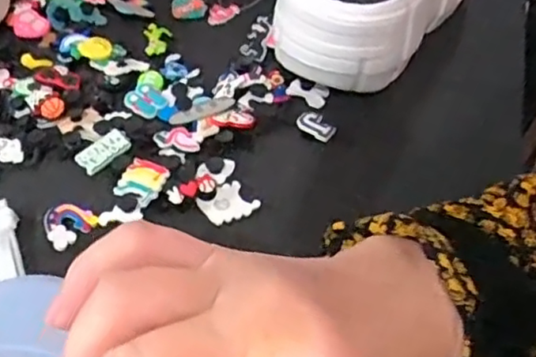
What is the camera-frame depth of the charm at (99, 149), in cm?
39.1
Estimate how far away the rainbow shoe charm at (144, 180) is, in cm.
38.0
